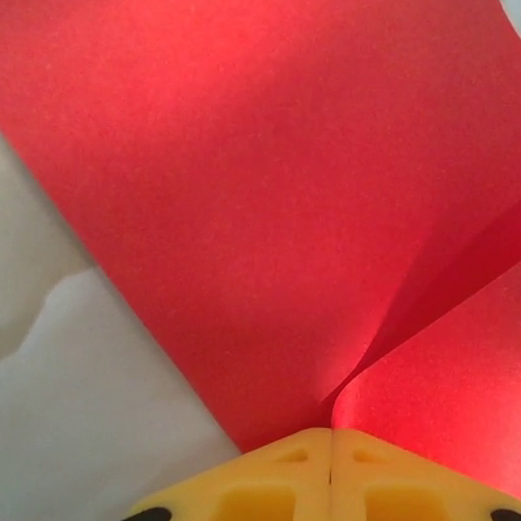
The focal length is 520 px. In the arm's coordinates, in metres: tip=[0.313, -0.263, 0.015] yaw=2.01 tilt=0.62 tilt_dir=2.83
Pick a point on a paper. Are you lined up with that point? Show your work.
Paper: at (283, 173)
Going straight down, the gripper lands at: (329, 454)
Error right in the image ≈ -0.009 m
Error up in the image ≈ 0.051 m
Image right, in the arm's axes = (cos(yaw), sin(yaw)) = (cos(2.01), sin(2.01)) = (-0.425, 0.905)
Image up, in the arm's axes = (-sin(yaw), cos(yaw)) = (-0.905, -0.425)
Move = error right × image right + error up × image up = -0.009 × (-0.425, 0.905) + 0.051 × (-0.905, -0.425) = (-0.042, -0.030) m
Goal = tip + move = (0.313, -0.263) + (-0.042, -0.030) = (0.271, -0.293) m
Distance to move = √((-0.042)² + (-0.030)²) = 0.052 m
Lined up (within 0.02 m)? 0.052 ≥ 0.02, so no
